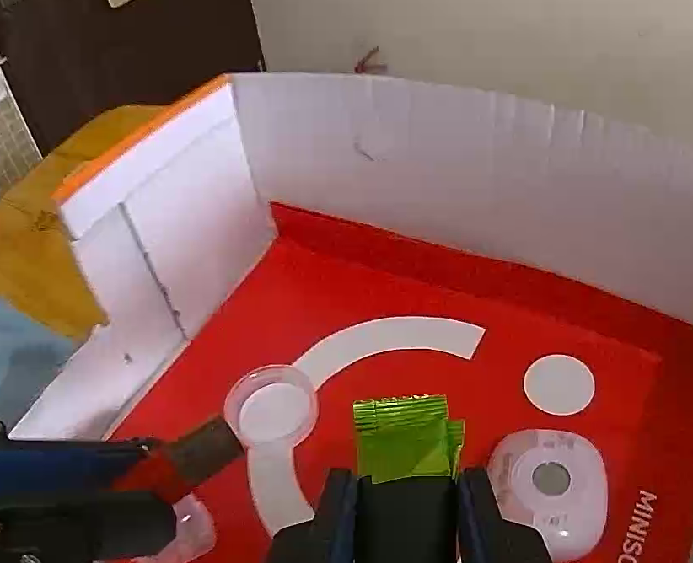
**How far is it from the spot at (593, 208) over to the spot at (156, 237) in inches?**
7.4 inches

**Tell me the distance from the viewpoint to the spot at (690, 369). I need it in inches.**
7.4 inches

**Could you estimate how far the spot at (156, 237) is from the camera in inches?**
8.8 inches

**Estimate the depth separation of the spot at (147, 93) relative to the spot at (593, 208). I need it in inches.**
37.0 inches

